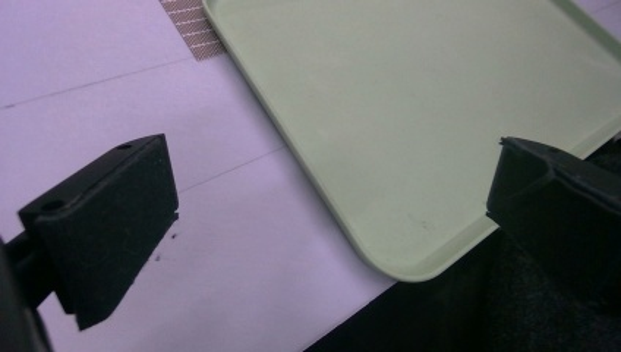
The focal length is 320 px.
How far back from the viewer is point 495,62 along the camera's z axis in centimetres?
29.0

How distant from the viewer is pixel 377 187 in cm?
20.6

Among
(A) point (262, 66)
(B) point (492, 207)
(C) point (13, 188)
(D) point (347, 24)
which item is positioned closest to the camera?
(B) point (492, 207)

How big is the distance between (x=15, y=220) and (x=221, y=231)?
0.098 m

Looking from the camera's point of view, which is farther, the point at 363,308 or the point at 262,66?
the point at 262,66

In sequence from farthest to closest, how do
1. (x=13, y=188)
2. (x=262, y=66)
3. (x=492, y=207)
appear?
(x=262, y=66) > (x=13, y=188) > (x=492, y=207)

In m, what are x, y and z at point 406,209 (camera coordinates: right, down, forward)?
(0.061, 0.021, 0.203)

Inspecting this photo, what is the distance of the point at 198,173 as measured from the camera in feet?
0.611

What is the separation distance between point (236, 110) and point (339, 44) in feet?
0.349

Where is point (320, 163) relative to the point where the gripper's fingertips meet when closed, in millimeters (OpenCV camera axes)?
(1, -4, 97)

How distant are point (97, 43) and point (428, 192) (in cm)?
24.3

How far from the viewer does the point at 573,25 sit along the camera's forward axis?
346 mm

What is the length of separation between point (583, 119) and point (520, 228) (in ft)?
0.942

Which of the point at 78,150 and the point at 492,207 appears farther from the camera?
the point at 78,150

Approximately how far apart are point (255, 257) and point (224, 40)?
0.507ft

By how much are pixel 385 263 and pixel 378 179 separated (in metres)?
0.054

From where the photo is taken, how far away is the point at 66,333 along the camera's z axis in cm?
13.9

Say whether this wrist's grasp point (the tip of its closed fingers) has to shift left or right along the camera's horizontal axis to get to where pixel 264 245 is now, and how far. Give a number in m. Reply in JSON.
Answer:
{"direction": "left", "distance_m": 0.030}

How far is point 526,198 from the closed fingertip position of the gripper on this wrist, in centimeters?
5.8

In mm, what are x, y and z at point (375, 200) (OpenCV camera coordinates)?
(41, 15, 201)

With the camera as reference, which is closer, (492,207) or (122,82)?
(492,207)

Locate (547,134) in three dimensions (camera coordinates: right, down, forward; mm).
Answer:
(197, -35, 262)

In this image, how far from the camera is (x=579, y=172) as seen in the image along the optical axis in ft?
0.215

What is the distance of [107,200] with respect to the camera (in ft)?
0.205

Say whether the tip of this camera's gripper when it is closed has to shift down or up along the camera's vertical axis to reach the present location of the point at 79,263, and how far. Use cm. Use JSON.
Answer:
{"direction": "down", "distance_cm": 2.0}

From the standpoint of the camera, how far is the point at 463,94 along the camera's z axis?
0.262 m

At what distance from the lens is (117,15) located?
22.6 centimetres
